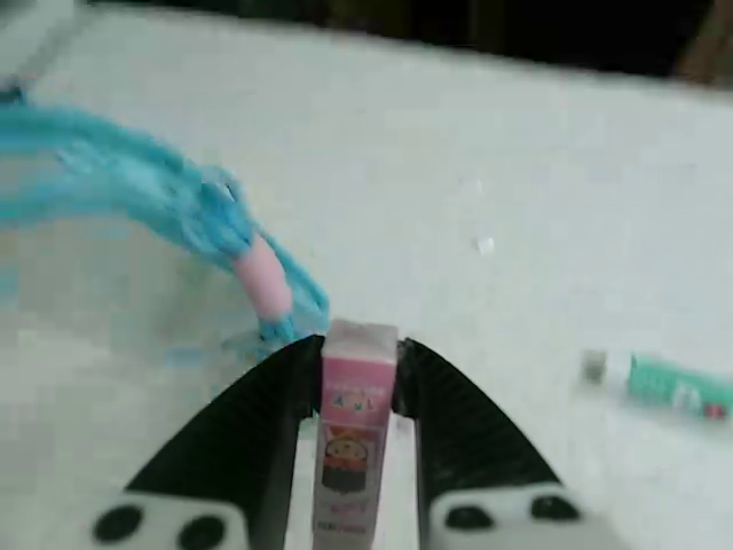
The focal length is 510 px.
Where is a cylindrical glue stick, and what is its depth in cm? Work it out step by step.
Pixel: (653, 380)
Opposite edges: (652, 403), (663, 360)
Apparent size = √((663 − 652)² + (403 − 360)²) = 44 px
Actual size ≈ 2.5 cm
Depth = focal length × actual size ÷ apparent size = 510 × 2.5 ÷ 44 = 29.0 cm
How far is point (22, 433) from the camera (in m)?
0.310
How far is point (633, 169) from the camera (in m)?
0.359
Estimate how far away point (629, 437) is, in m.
0.268
